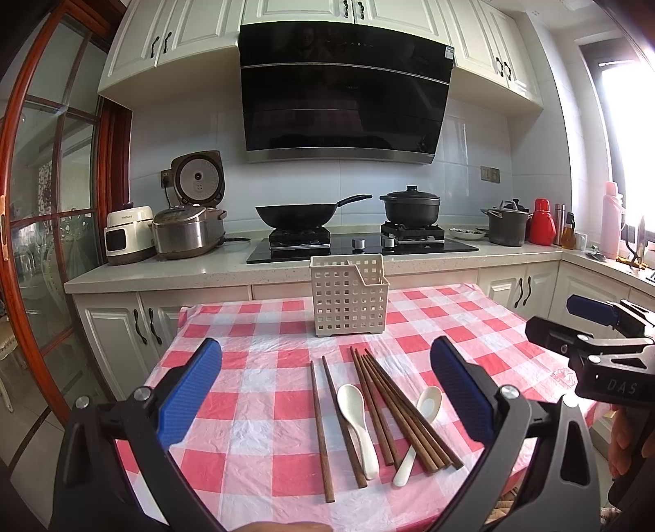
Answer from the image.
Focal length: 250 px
1. will need to grip the basket, how wide is it
(A) 0.142m (B) 0.282m (C) 0.100m (D) 0.200m
(A)
2. How far off is the basket near (x=348, y=285) from the black pot near (x=410, y=207)?
(A) 0.565m (B) 1.076m (C) 0.297m
(A)
3. How far back from the lens is the red flask?
(A) 0.914m (B) 1.446m (C) 0.578m (D) 2.286m
(A)
